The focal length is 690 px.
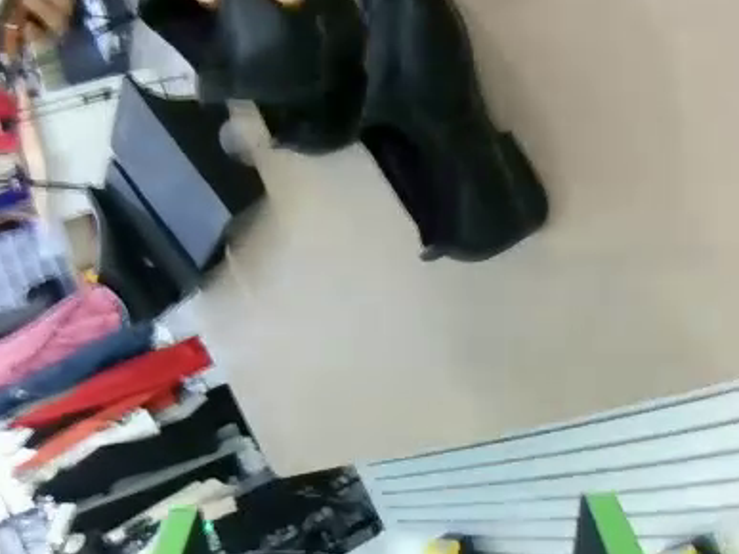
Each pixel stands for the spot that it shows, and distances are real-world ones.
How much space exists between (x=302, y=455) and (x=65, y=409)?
4.410 feet

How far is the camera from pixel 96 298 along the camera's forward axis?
2360 millimetres

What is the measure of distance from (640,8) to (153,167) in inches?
29.27

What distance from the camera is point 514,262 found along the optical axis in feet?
1.827

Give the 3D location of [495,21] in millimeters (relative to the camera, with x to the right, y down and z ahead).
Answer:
(92, -190, 486)

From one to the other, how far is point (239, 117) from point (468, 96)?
0.469 meters

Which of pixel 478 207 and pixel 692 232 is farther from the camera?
pixel 478 207

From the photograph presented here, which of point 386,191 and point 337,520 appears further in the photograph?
point 337,520

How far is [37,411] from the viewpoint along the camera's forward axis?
2.099 meters

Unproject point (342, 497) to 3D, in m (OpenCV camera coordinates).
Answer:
(-0.143, 1.154, 3.515)

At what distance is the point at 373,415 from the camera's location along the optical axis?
2.846 ft

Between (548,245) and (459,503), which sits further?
(459,503)

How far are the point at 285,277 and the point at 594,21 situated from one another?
61.5 centimetres

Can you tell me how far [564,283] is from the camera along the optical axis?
1.702ft

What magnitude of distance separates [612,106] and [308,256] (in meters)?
0.504

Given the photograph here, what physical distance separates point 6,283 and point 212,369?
6.476m

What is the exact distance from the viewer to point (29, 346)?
2.162 meters

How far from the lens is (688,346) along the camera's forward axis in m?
0.435

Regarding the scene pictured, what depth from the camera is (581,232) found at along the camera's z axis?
486 mm

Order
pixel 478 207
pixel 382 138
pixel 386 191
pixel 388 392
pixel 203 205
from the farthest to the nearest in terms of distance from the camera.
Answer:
pixel 203 205
pixel 388 392
pixel 386 191
pixel 382 138
pixel 478 207

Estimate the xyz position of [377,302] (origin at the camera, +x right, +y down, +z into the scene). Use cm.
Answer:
(0.8, 2.8, 76.6)

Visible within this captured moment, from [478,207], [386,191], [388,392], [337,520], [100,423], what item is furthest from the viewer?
[337,520]

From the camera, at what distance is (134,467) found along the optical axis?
2192 millimetres
